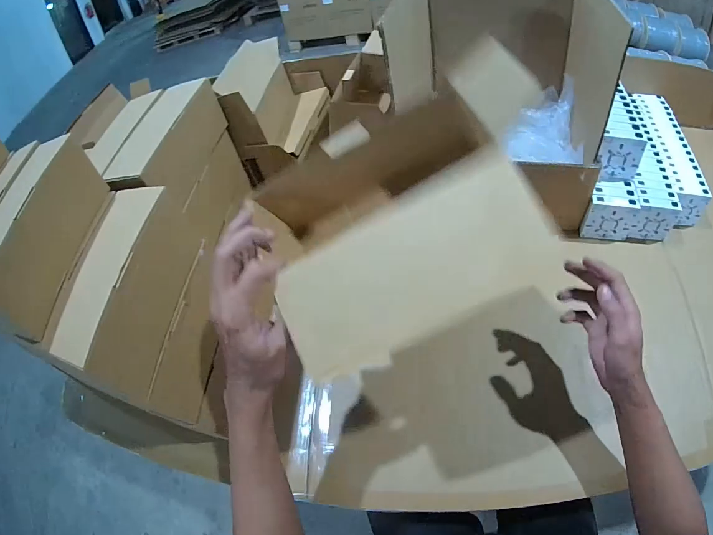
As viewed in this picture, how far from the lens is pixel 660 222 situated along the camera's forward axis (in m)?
0.485

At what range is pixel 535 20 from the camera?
530mm

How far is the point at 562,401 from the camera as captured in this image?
1.435 feet

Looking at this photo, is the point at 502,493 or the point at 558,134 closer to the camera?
the point at 502,493

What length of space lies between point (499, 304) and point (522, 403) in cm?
15.2

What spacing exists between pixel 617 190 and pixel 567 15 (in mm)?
347

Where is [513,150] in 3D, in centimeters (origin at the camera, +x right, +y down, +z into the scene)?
(26.8, -20.2, 59.9)

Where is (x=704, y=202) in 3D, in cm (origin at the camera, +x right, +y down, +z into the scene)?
(60.0, -10.1, 45.3)

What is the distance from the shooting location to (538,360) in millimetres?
476

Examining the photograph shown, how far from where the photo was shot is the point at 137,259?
34.1 cm

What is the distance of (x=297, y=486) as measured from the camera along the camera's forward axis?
450 millimetres

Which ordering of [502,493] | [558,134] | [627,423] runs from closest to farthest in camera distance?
[627,423] → [502,493] → [558,134]

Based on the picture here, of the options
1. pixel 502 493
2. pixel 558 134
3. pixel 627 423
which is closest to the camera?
pixel 627 423

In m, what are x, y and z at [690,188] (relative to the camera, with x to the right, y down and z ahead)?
(0.566, -0.125, 0.457)

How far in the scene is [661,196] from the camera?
0.466 meters

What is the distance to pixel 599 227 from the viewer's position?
20.82 inches

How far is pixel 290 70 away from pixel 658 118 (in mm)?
795

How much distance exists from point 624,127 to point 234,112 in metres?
0.630

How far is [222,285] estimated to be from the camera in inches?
11.93

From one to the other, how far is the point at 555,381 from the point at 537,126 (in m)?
0.469

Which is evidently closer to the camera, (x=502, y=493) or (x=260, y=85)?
(x=502, y=493)

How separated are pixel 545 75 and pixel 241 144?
588 mm
